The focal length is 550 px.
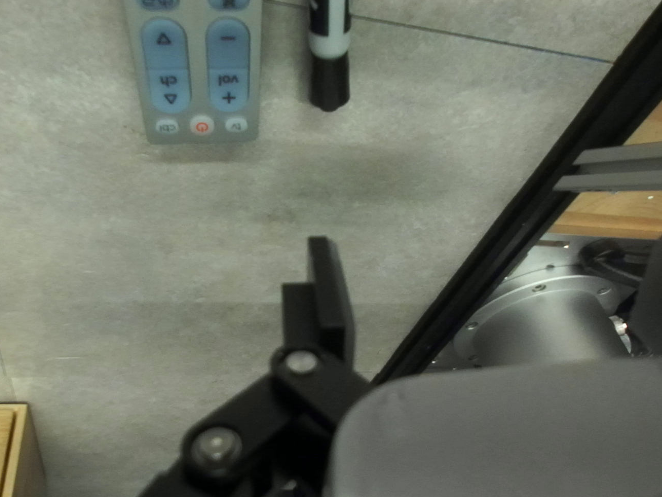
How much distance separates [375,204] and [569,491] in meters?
0.250

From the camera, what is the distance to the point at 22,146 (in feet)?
0.787

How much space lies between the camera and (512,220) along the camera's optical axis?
0.332 metres

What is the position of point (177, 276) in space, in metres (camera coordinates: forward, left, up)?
(0.332, 0.093, -0.017)

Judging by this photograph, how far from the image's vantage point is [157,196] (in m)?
0.278

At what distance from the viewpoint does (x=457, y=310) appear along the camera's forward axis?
413mm

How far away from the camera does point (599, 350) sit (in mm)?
382

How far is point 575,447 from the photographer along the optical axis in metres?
0.072

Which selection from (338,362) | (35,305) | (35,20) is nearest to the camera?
(338,362)

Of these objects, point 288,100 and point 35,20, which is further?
point 288,100

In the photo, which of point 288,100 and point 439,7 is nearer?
point 439,7

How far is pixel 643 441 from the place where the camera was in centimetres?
7.3

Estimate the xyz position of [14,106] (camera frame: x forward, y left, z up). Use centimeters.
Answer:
(22.4, 13.4, 6.0)

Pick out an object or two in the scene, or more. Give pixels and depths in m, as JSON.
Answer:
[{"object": "remote", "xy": [196, 68], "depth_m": 0.203}, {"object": "black-and-white marker", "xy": [329, 47], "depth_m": 0.212}]

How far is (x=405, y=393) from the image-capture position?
0.263 feet

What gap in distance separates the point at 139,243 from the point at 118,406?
21.3 centimetres

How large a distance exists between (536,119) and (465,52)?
0.062m

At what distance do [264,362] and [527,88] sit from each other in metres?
0.274
